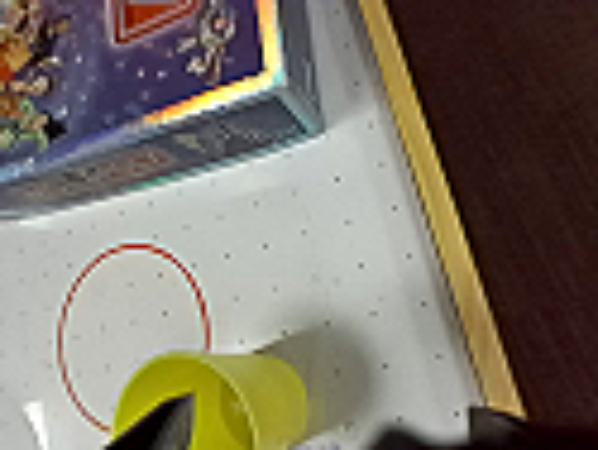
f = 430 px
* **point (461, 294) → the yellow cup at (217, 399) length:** 143 millimeters
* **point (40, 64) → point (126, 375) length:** 204 millimeters
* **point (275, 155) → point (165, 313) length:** 123 millimeters
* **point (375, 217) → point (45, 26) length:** 232 millimeters
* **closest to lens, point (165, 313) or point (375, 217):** point (375, 217)
